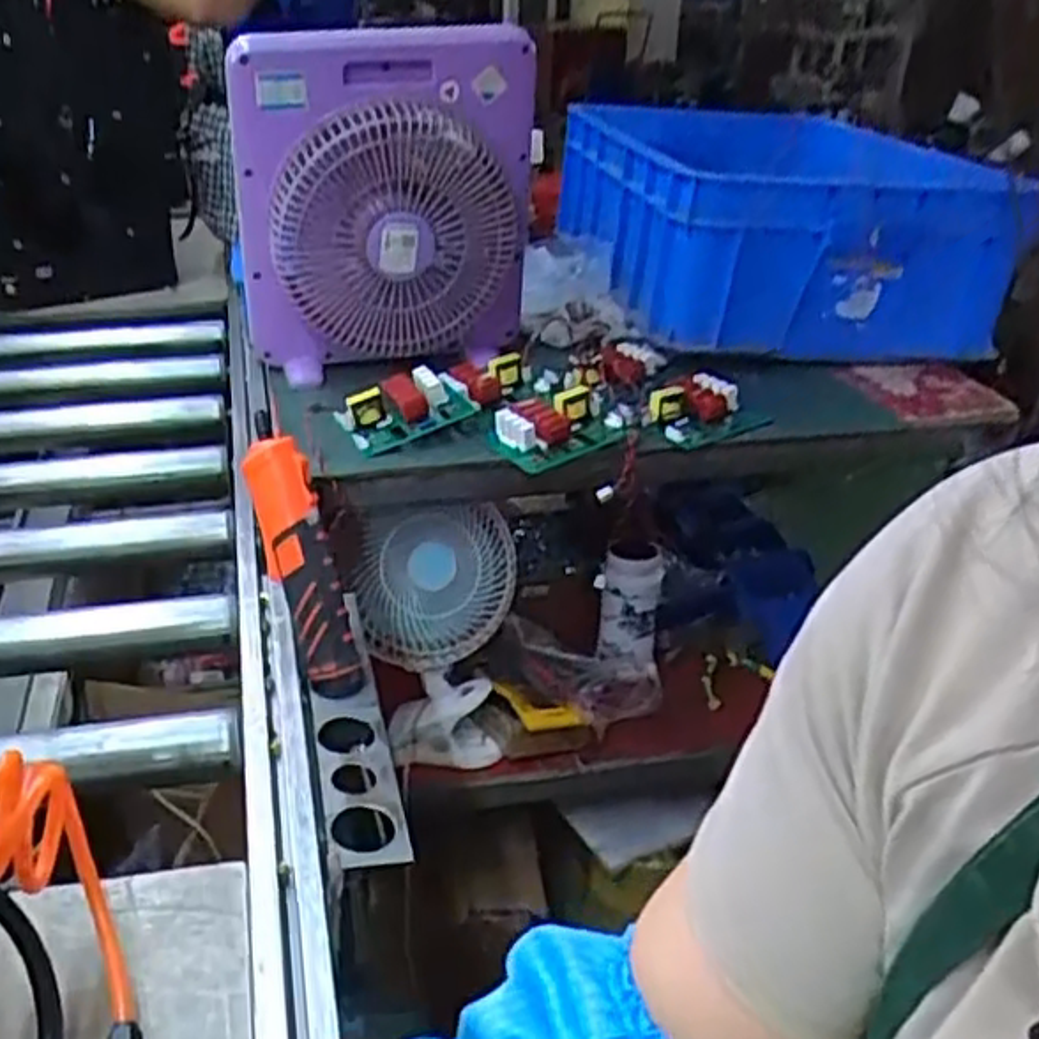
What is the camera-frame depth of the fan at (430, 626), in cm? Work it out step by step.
Opposite edges: (433, 504), (433, 765)
True size parallel to the image plane ~ 29.9 cm
Size in pixels = 765 - 504 = 261 px
Focal length ~ 1010 px
Distance from the camera = focal length * true size / size in pixels = 1010 * 29.9 / 261 = 115.7 cm
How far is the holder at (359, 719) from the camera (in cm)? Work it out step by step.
Opposite edges: (345, 593), (401, 865)
True size parallel to the image plane ~ 19.8 cm
Size in pixels = sqrt((401 - 345)**2 + (865 - 593)**2) = 278 px
Distance from the camera = focal length * true size / size in pixels = 1010 * 19.8 / 278 = 71.9 cm
